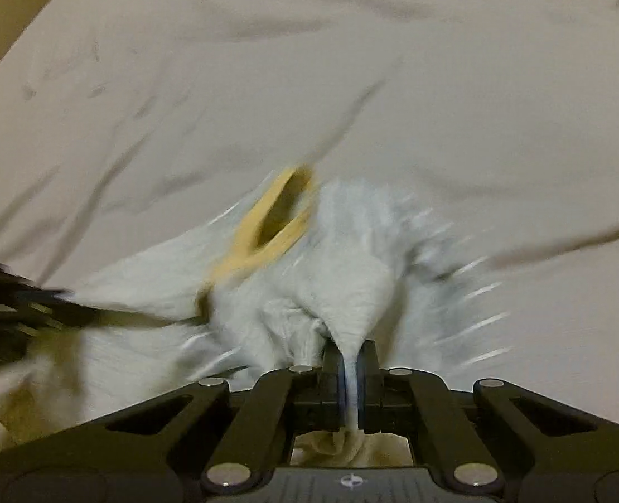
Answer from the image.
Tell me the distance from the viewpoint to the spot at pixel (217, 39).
About 41.7 centimeters
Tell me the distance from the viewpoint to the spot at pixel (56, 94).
About 44.8 centimeters
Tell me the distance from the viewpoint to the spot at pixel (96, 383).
About 21.6 centimeters
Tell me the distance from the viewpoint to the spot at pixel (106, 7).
About 51.6 centimeters
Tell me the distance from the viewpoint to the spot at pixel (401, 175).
About 28.3 centimeters
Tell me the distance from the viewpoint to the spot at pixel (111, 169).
About 34.1 centimeters
